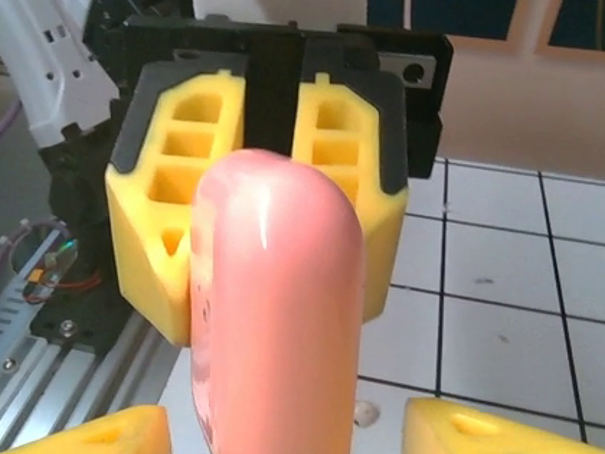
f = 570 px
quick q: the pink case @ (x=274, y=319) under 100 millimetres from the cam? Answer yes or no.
Yes.
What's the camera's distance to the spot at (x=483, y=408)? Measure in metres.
0.419 metres.
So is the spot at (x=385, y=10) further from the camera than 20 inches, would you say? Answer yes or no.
Yes.
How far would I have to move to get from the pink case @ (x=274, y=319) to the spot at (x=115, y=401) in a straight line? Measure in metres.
0.385 metres.
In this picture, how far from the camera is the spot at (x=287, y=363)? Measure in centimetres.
7.3 centimetres.
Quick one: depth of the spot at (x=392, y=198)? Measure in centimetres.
12.1 centimetres.
